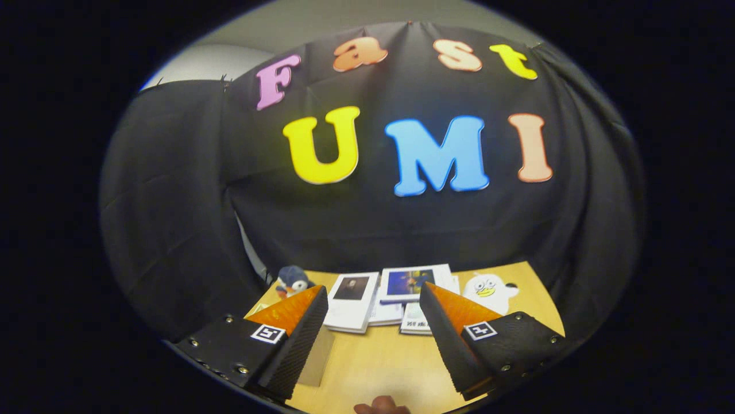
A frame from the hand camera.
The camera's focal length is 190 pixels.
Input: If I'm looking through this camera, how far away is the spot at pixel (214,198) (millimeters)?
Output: 732 mm
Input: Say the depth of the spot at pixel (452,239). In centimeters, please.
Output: 61.9 cm
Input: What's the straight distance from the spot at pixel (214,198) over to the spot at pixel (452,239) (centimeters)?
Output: 118.1 cm
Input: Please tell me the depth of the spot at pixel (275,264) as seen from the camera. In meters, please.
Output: 0.905 m
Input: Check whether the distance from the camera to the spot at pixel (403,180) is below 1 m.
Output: Yes
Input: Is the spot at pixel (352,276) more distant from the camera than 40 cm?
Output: Yes
